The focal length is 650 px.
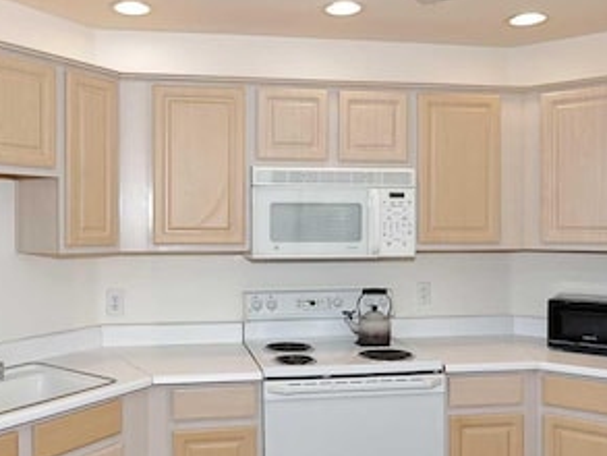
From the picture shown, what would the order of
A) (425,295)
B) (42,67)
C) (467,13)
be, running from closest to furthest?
1. (42,67)
2. (467,13)
3. (425,295)

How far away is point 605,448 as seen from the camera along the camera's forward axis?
8.92 feet

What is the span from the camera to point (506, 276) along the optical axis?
11.6ft

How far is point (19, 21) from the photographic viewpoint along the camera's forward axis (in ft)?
8.51

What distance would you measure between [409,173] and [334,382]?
102cm

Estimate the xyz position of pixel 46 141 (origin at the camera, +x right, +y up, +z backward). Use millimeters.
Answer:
(-983, 328, -2414)

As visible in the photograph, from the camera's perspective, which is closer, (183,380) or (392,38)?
(183,380)

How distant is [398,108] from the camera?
3.07 meters

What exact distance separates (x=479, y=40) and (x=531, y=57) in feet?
1.02

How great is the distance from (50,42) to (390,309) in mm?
2010

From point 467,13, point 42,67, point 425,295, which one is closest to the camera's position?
point 42,67

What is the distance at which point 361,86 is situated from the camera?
3.02 meters

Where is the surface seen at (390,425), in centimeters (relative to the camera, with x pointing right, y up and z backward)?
(35, -81, -270)

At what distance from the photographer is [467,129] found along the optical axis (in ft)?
10.4

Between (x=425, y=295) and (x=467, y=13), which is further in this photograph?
(x=425, y=295)

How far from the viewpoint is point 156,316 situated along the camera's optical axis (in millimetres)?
3095

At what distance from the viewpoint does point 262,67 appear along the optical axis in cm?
311

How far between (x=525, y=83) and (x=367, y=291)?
1.31 metres

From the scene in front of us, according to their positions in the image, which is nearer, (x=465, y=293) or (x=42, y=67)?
(x=42, y=67)

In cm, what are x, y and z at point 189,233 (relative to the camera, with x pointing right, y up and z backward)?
(-51, -2, -284)

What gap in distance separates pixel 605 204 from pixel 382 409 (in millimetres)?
1351

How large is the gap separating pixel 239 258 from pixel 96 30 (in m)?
1.26

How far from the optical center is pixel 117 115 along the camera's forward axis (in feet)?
9.00
